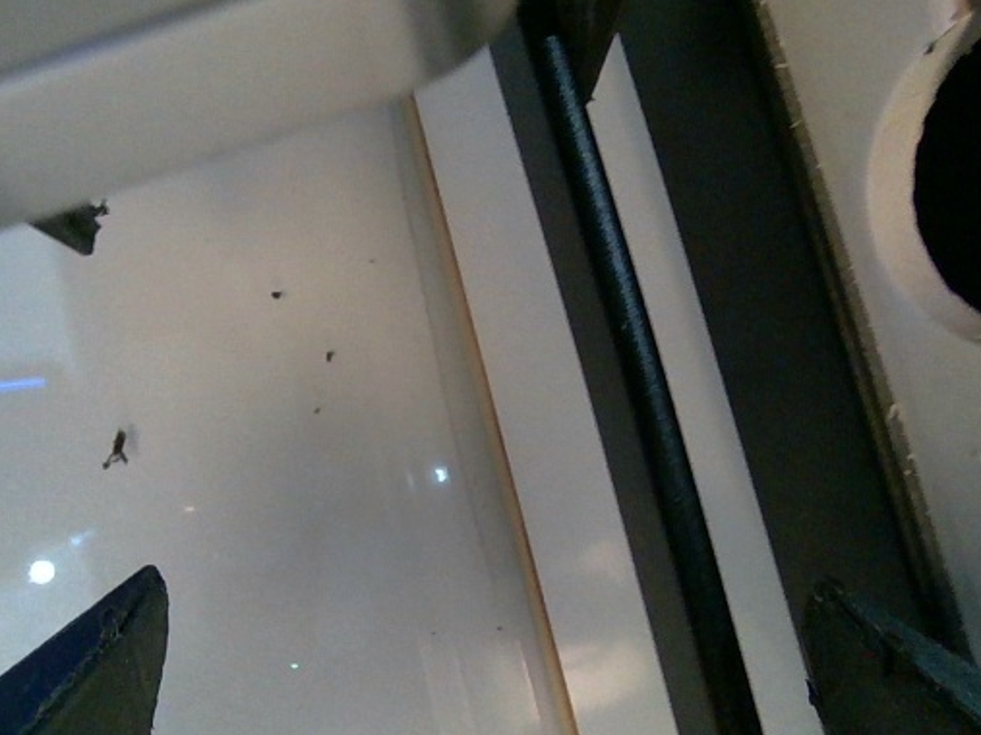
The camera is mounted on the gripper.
Tool tip moves 40 mm along its heading. Still short of the handle at pixel (631,378) afterwards? Write 1 for yes and 0 for no. Answer: 0
left or right of the gripper, the handle at pixel (631,378)? Answer: Right.
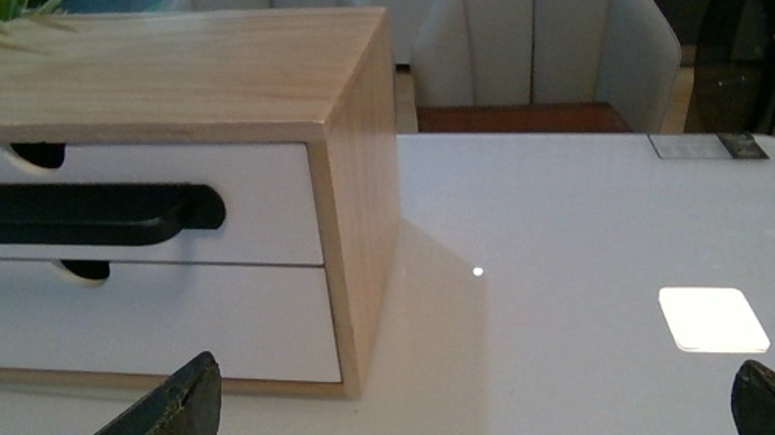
Tool tip moves 310 mm along its heading. Still short of the handle at pixel (64,212) afterwards? Write 1 for yes and 0 for no. Answer: 0
left or right of the gripper, the handle at pixel (64,212)? Answer: Left.
